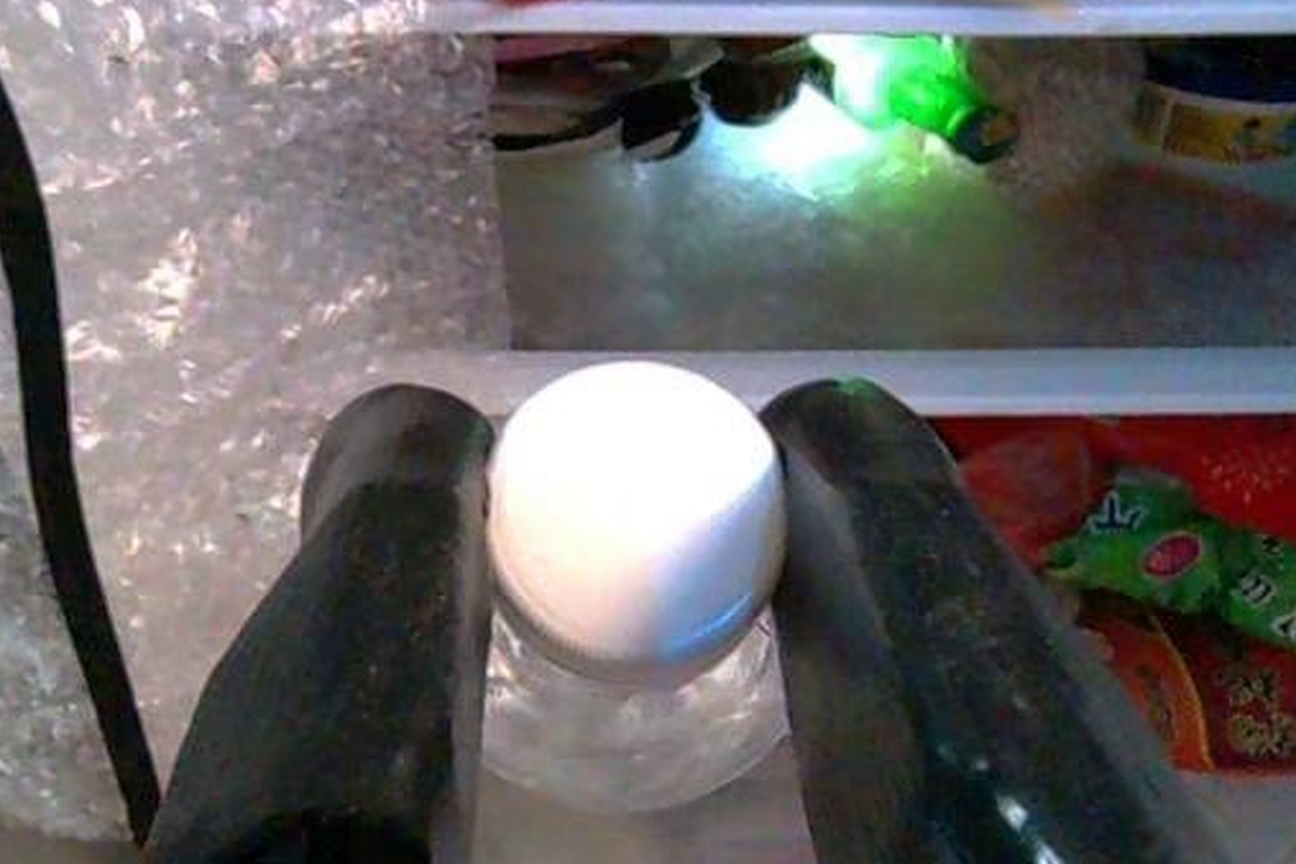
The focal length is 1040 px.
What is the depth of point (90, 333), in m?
0.254
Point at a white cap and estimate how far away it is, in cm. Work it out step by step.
Pixel: (635, 479)
Edge pixels: (636, 364), (636, 681)
Apparent span = 681 - 364 = 317 px
Actual span ≈ 2.7 cm
Depth = focal length · actual span / apparent span = 1040 · 2.7 / 317 = 8.9 cm
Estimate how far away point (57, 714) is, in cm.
30.8
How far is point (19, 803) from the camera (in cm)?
32.7
